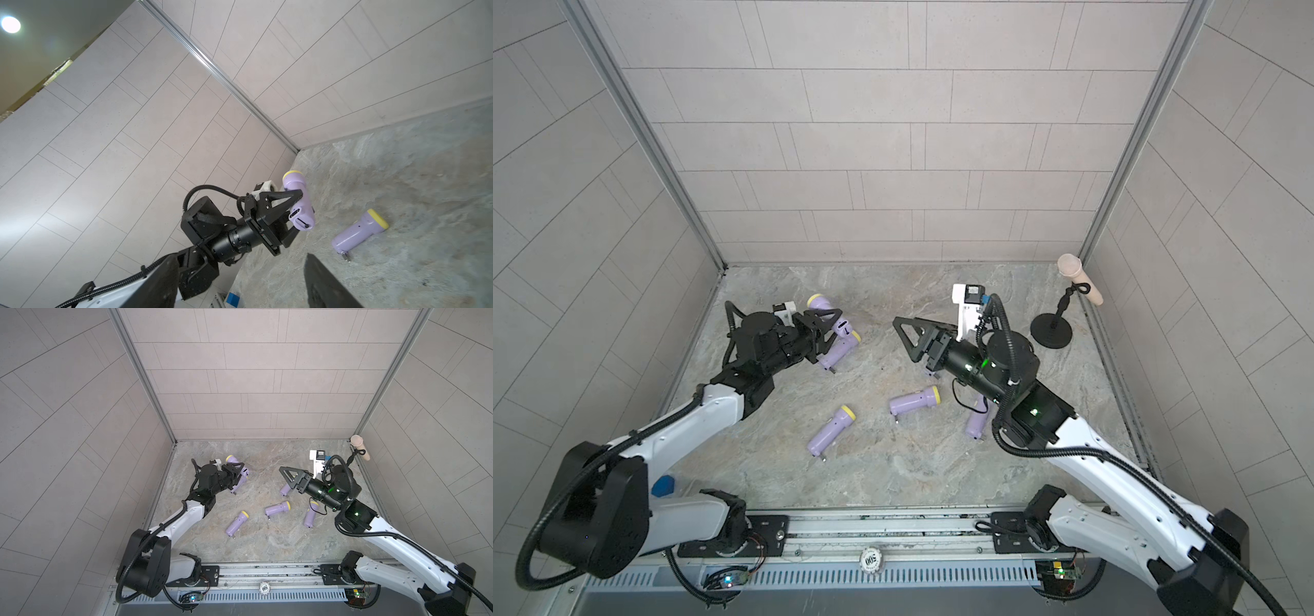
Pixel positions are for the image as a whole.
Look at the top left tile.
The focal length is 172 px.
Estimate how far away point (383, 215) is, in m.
0.40
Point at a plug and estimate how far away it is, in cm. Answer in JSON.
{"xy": [303, 223], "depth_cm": 28.5}
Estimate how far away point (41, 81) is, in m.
0.57
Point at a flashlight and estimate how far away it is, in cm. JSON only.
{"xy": [296, 181], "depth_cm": 35.3}
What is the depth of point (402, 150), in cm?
45.0
